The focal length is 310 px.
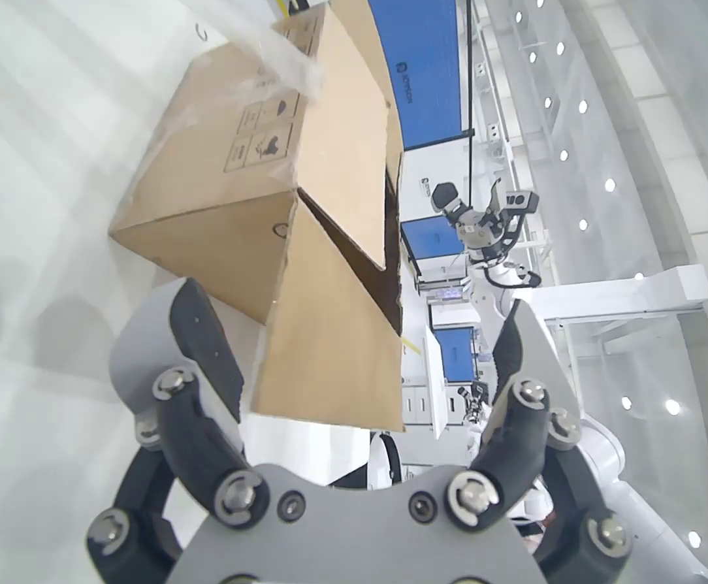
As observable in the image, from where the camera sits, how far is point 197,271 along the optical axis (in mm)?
272

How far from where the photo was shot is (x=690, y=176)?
13.232 feet

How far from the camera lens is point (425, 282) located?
19.571 ft

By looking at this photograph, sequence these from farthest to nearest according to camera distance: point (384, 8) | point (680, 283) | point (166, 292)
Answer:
point (680, 283)
point (384, 8)
point (166, 292)

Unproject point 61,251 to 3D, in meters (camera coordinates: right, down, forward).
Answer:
(-0.191, -0.026, 0.197)

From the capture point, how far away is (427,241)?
15.541 ft

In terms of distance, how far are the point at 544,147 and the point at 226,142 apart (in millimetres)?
7823

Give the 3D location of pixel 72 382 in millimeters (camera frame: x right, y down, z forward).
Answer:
(-182, 59, 196)

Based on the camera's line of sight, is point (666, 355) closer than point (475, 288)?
No

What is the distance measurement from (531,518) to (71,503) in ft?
6.255

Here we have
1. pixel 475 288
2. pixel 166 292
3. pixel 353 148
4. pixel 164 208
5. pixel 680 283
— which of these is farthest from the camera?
pixel 680 283

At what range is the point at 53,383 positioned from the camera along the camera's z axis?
185mm

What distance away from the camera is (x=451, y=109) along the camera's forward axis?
2626mm

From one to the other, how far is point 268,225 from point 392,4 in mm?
2505

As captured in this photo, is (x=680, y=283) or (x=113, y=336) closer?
(x=113, y=336)

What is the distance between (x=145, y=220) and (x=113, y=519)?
0.203 meters

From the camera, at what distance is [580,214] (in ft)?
19.555

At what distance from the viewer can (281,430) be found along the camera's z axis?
0.407 metres

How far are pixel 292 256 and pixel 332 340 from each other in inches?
2.98

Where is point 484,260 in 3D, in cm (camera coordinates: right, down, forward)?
(22.9, -5.4, 54.2)

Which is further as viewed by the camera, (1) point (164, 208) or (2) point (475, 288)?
(2) point (475, 288)

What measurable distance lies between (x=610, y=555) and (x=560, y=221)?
24.554 feet

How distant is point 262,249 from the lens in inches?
9.10
